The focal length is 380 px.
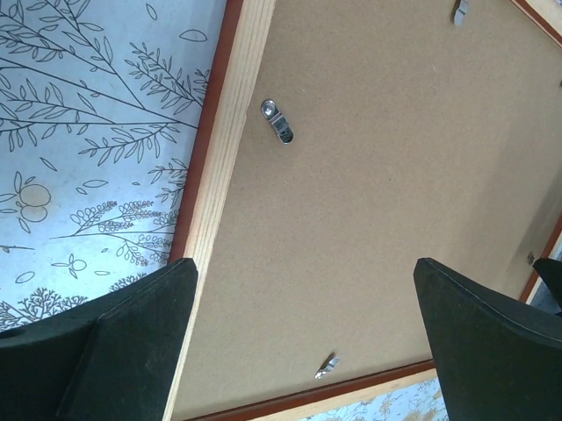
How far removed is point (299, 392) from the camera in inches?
11.07

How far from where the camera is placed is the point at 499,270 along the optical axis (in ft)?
1.224

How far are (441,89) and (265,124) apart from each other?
0.430 feet

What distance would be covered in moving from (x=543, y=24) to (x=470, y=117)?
0.083 m

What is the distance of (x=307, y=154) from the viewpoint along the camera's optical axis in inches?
8.16

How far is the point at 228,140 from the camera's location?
0.170 m

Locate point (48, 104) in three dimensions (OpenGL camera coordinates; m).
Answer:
(-0.088, 0.040, -0.151)

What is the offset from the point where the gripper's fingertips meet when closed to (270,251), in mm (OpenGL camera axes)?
(-16, -3, -70)

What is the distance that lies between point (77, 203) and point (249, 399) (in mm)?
172

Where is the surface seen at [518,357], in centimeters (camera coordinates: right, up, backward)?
(4.9, -3.0, -7.3)

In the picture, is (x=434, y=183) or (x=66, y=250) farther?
(x=434, y=183)

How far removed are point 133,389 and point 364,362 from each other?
0.253 meters

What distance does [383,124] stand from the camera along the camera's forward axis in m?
0.226

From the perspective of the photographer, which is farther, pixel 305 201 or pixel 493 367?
pixel 305 201

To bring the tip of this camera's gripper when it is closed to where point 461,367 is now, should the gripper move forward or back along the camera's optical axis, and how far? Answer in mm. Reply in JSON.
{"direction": "back", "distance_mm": 48}

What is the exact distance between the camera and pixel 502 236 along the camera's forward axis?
35.0 centimetres

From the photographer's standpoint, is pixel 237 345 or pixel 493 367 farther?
pixel 237 345

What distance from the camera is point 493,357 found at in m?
0.083

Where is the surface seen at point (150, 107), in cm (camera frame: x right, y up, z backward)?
(-5.6, 4.4, -16.8)

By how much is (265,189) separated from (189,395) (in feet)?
0.437

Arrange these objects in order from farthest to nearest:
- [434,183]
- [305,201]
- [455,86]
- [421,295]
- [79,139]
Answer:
[434,183]
[455,86]
[305,201]
[79,139]
[421,295]

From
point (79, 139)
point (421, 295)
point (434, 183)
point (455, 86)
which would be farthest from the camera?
point (434, 183)

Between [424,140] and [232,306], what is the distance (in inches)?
6.48

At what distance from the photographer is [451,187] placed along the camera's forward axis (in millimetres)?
281

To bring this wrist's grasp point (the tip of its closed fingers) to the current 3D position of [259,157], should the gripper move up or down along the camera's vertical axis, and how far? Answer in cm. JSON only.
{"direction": "up", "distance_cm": 4.7}

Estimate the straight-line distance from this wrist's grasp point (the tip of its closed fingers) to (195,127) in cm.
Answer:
8.4

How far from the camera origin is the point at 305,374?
10.94 inches
